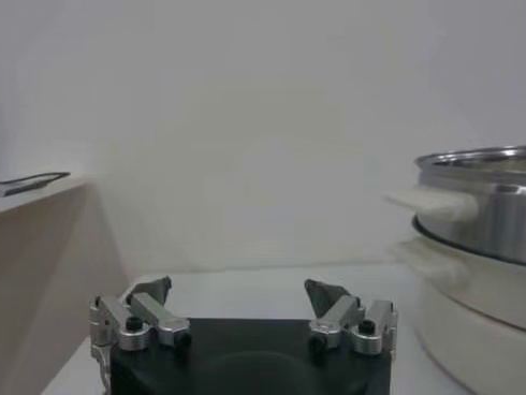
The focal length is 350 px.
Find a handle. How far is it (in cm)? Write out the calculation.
Pixel: (446, 205)
Edges: (386, 194), (478, 210)
Apparent span = sqrt((478 - 386)**2 + (210 - 194)**2) = 93 px
Physical span ~ 8.9 cm
Depth = focal length * physical span / apparent span = 350 * 8.9 / 93 = 33.5 cm
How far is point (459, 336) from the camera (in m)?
0.342
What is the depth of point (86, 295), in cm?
73.3
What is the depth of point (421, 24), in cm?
60.0
